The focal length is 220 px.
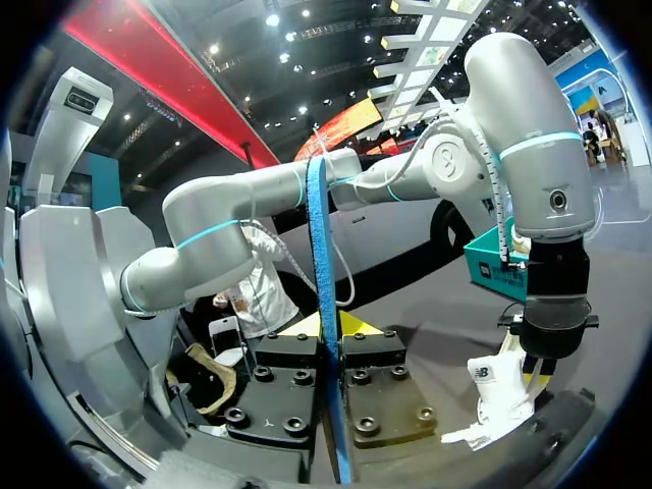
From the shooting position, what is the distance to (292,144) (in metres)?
6.639

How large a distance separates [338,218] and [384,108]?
5741 mm

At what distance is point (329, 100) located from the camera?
5887mm

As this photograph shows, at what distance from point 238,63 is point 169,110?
2.131 metres

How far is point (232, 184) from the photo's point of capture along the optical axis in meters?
0.350

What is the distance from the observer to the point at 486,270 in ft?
1.787

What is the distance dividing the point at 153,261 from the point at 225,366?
5.526ft

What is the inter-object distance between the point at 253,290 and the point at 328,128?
238.48 inches

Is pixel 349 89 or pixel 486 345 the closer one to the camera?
pixel 486 345

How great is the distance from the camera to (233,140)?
18.622ft

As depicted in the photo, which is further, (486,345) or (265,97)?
(265,97)

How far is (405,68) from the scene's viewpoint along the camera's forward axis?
493.9 cm

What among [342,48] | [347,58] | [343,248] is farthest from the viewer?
[347,58]

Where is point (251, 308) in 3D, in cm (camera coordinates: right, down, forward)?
(-44.2, 41.0, 109.6)

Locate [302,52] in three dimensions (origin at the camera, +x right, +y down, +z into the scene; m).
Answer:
(-0.717, -4.567, 3.963)

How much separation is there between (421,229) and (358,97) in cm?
562.5

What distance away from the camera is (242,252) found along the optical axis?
330mm

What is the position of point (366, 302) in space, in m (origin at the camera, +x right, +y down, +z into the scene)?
(0.463, 0.880, 2.694)

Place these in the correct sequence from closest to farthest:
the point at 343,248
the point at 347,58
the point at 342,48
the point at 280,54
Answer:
the point at 343,248
the point at 280,54
the point at 342,48
the point at 347,58

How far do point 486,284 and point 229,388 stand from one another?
1.829 meters

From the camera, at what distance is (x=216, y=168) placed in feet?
18.516

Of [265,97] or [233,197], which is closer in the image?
[233,197]

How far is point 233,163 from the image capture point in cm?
582.9
